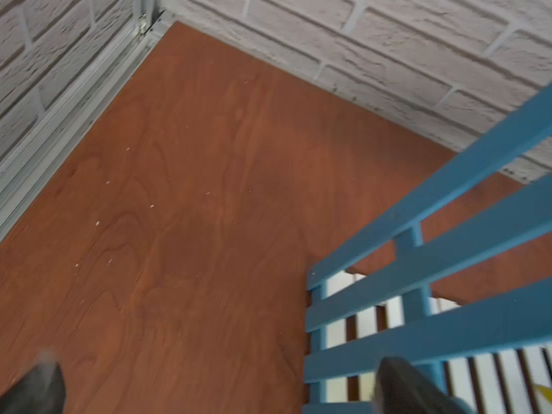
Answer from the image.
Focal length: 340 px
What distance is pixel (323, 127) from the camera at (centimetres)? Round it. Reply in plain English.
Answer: Pixel (323, 127) appears at a camera distance of 50 centimetres.
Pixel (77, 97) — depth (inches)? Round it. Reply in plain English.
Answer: The depth of pixel (77, 97) is 16 inches.
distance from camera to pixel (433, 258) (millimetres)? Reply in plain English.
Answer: Pixel (433, 258) lies at roughly 202 millimetres from the camera.
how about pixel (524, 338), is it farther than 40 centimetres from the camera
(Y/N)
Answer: N
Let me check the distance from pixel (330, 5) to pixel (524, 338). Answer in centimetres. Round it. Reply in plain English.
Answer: From pixel (330, 5) to pixel (524, 338) it is 44 centimetres.
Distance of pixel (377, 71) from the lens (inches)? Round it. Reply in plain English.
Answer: Seen from the camera, pixel (377, 71) lies at a depth of 21 inches.
